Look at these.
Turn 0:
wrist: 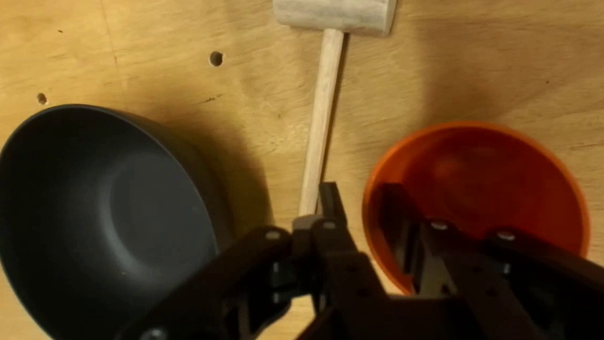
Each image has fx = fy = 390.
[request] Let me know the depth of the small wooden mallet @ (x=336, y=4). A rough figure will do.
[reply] roughly 201mm
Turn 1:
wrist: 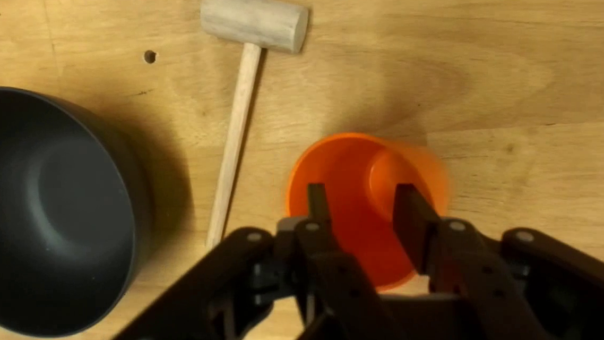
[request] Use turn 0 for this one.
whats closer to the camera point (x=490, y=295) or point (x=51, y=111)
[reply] point (x=490, y=295)
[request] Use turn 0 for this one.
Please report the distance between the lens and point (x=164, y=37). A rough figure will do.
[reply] roughly 264mm
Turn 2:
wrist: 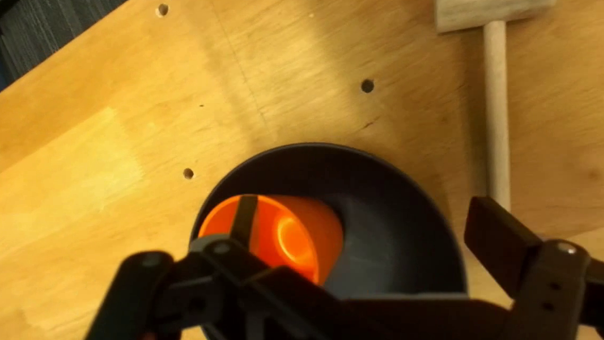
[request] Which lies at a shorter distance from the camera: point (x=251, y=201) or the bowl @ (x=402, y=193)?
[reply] point (x=251, y=201)
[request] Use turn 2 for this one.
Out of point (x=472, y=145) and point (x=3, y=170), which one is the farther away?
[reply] point (x=3, y=170)
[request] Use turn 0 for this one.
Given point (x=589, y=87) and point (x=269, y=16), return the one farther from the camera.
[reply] point (x=269, y=16)
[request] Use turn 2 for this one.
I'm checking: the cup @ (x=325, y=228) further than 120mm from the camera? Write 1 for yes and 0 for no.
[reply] 1
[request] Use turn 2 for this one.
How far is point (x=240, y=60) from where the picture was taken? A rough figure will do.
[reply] roughly 297mm
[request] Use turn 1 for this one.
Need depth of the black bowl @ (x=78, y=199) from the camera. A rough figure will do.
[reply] roughly 312mm
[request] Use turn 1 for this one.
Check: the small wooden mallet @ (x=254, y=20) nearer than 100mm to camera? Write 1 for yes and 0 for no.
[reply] 0
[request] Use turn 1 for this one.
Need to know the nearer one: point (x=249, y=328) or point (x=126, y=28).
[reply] point (x=249, y=328)
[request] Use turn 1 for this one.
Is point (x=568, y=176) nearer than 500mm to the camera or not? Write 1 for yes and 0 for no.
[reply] 1
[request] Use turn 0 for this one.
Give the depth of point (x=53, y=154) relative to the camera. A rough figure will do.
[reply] roughly 261mm
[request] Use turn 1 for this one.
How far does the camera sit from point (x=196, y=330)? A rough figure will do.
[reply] roughly 83mm
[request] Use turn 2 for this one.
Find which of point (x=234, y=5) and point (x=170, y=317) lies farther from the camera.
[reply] point (x=234, y=5)
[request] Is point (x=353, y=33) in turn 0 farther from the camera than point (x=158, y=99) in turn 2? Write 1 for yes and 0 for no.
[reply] 0
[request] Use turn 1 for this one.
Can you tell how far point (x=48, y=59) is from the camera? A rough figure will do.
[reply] roughly 297mm
